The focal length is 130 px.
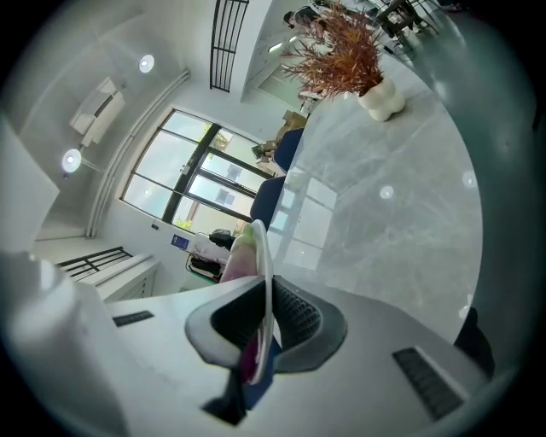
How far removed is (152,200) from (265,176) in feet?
11.872

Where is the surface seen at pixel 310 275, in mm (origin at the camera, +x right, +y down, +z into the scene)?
(87, 136, 270)

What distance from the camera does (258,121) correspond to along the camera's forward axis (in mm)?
3730

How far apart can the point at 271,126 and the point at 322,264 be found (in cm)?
475.5

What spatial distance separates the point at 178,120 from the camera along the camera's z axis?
3.252 m

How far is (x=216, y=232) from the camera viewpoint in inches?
116.81

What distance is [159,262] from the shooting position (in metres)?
2.804

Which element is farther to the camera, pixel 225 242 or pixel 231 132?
pixel 231 132

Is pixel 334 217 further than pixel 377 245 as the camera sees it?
Yes

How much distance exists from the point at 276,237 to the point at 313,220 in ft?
0.717

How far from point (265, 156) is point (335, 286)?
12.044 ft

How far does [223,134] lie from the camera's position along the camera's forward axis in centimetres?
374.3

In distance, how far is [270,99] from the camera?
3.858 meters

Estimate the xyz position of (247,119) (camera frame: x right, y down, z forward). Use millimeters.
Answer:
(-779, -3171, 3636)

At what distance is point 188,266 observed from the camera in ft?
8.921

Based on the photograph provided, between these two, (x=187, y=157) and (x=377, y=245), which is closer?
(x=377, y=245)

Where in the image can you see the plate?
(264, 248)

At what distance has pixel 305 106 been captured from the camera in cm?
396.9

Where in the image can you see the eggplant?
(238, 255)
